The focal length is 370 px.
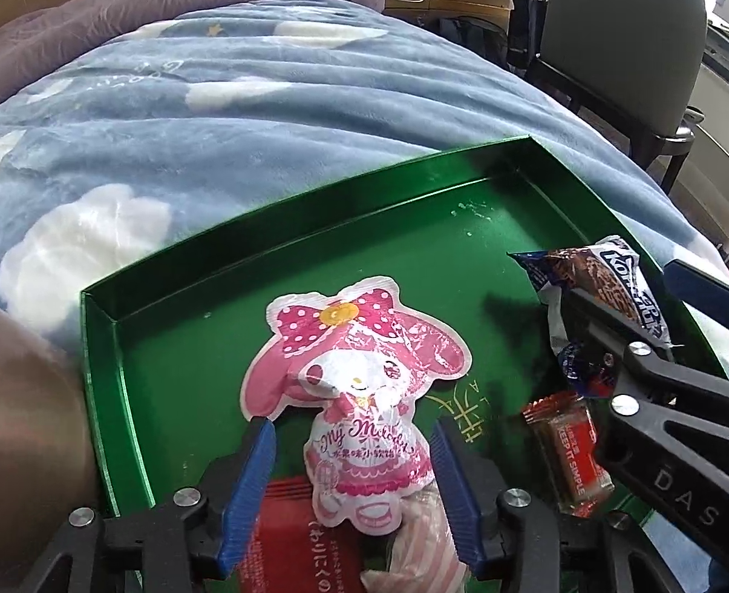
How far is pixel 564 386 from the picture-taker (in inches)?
6.36

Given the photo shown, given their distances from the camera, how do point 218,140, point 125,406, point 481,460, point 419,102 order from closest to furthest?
1. point 481,460
2. point 125,406
3. point 218,140
4. point 419,102

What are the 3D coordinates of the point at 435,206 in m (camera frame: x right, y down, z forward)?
(0.044, -0.056, 0.225)

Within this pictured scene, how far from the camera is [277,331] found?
0.174 metres

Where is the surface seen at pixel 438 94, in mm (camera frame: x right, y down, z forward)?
(71, -193, 312)

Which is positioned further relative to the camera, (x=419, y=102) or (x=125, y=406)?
(x=419, y=102)

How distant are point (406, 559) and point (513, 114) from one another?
0.355 metres

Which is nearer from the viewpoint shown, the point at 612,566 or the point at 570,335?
the point at 612,566

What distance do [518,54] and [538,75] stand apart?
0.534 m

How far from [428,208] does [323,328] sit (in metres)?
0.106

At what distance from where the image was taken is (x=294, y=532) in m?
0.119

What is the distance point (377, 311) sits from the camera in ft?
0.580

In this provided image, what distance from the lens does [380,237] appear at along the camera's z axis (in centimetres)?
20.9

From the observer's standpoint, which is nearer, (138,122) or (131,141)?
(131,141)

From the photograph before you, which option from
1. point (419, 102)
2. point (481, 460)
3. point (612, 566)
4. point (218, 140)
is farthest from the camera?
point (419, 102)

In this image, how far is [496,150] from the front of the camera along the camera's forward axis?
22.6cm

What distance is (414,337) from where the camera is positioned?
16.9cm

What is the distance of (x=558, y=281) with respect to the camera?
0.157m

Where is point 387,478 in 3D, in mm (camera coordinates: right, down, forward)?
(9, 66, 125)

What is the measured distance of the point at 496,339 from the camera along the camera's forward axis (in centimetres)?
17.7

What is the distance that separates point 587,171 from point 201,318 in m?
0.300

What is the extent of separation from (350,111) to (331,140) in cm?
4.4

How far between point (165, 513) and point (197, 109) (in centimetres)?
34.4
